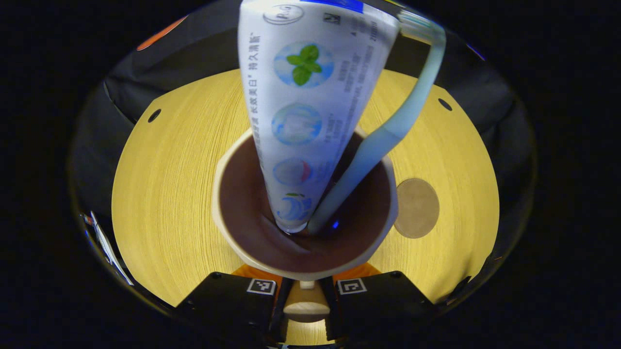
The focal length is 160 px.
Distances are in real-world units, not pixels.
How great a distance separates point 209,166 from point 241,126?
0.242 ft

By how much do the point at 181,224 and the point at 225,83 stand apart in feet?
0.954

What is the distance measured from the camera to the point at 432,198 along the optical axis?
0.147 m

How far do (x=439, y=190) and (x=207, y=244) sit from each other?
11.48 inches

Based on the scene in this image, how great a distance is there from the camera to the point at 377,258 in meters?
0.128

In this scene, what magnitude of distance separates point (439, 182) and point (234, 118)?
30.1 cm

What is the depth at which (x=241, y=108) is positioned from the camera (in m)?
0.193

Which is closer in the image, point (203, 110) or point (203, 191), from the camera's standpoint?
point (203, 191)

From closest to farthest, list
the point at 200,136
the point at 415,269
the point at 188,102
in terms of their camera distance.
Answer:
the point at 415,269
the point at 200,136
the point at 188,102

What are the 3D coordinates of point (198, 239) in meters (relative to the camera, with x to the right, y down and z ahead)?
(-0.126, 0.078, 0.131)

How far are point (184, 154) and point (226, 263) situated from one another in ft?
0.563

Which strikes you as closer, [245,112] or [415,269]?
[415,269]

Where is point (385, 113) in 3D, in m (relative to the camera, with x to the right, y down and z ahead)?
(0.111, -0.108, 0.186)

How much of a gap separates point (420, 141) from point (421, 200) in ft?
0.314

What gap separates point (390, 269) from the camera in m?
0.123

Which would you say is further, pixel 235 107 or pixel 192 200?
pixel 235 107

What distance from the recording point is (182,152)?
167 mm

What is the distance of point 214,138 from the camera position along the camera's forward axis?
6.86 inches

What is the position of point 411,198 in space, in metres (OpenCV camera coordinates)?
(0.117, 0.025, 0.147)

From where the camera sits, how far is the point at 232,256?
5.06 inches

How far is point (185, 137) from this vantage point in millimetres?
175

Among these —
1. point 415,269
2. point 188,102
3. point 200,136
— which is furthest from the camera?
point 188,102

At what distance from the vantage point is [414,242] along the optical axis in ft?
0.431
